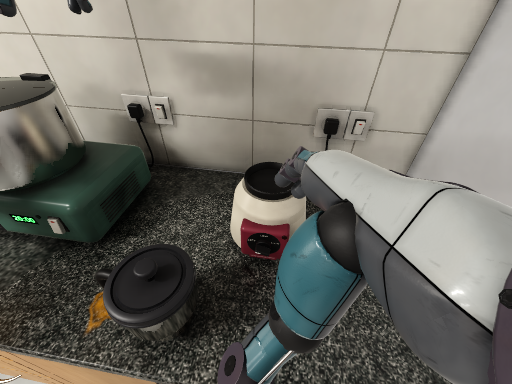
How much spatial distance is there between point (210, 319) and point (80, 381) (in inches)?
25.34

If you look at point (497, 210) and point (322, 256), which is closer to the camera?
point (497, 210)

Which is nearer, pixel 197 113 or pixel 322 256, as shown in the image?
pixel 322 256

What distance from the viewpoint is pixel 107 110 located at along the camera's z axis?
0.726m

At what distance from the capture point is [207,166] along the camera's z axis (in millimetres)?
806

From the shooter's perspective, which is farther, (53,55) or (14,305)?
(53,55)

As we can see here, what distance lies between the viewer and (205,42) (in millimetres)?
567

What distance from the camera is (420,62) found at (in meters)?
0.527

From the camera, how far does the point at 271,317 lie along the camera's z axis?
11.9 centimetres

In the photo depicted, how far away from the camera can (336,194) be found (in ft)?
0.344

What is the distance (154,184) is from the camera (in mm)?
742

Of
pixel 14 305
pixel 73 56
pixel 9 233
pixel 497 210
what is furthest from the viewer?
pixel 73 56

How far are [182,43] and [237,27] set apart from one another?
14.6 cm

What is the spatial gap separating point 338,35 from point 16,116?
0.674 meters

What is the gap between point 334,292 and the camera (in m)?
0.094

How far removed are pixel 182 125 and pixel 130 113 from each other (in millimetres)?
149

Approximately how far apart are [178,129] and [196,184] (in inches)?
7.17

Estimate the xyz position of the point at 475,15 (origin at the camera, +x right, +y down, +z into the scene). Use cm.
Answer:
(44.2, -35.5, 46.4)

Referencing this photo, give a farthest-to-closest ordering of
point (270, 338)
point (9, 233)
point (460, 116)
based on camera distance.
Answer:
point (9, 233) → point (460, 116) → point (270, 338)

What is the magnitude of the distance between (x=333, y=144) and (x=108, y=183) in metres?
0.607

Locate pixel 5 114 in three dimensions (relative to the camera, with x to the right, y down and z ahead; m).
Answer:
(-0.456, -0.141, 0.420)

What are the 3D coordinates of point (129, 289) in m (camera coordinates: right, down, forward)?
(-0.187, 0.144, 0.342)

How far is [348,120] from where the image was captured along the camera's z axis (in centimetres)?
62.7
